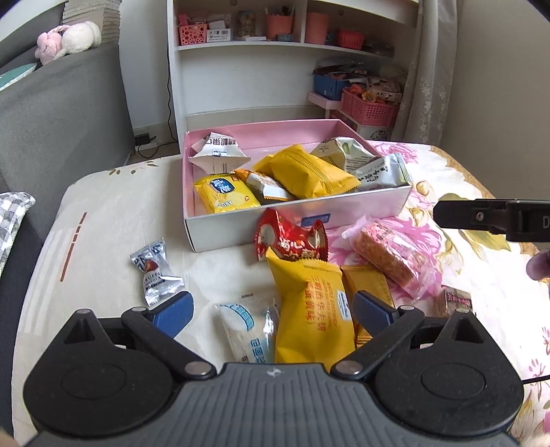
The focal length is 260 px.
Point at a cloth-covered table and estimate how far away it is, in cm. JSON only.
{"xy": [113, 213], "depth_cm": 28.1}
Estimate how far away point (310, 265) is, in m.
0.197
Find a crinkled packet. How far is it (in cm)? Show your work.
Pixel: (292, 239)
Edges: (255, 233), (327, 237)
Apparent size = sqrt((327 - 255)**2 + (237 - 233)**2) = 72 px
Actual size ~ 6.6 cm
Depth = focal length * actual size / apparent size = 260 * 6.6 / 72 = 23.8 cm
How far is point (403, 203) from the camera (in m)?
0.285
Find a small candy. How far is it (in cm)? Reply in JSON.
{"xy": [155, 272], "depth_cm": 20.9}
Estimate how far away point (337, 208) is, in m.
0.258
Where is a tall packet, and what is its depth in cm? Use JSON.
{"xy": [311, 318], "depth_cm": 16.1}
